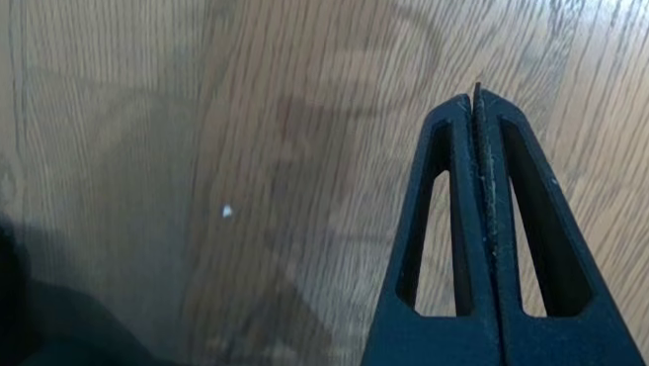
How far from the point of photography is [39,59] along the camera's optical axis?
492 mm

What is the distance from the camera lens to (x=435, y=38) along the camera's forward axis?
0.437m

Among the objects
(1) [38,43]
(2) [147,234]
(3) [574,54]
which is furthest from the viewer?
(2) [147,234]

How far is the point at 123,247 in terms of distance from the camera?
1.773ft

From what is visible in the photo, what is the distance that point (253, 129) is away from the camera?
1.591 ft

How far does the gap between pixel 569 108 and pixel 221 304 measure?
31.9 cm

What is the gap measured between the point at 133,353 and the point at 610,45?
0.461 meters

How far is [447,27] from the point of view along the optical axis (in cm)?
43.3

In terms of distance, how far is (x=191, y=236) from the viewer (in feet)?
1.729

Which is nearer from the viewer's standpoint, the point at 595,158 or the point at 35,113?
the point at 595,158

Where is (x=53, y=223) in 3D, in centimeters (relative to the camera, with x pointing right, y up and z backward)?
(-21.2, -3.0, -54.3)

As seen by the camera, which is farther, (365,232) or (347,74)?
(365,232)

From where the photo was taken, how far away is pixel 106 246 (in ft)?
1.782

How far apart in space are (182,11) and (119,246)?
19.9 centimetres

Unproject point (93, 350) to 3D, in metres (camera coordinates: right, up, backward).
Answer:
(-0.177, -0.129, -0.536)

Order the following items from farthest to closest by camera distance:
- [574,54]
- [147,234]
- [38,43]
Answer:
[147,234], [38,43], [574,54]

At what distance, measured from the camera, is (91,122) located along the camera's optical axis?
1.654 feet

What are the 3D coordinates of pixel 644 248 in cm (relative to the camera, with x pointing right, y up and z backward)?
(24.8, -5.2, -46.6)

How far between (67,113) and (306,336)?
0.255 m

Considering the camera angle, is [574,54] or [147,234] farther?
[147,234]

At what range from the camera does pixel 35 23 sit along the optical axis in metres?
0.482

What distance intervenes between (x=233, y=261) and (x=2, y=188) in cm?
18.8

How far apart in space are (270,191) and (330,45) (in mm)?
123
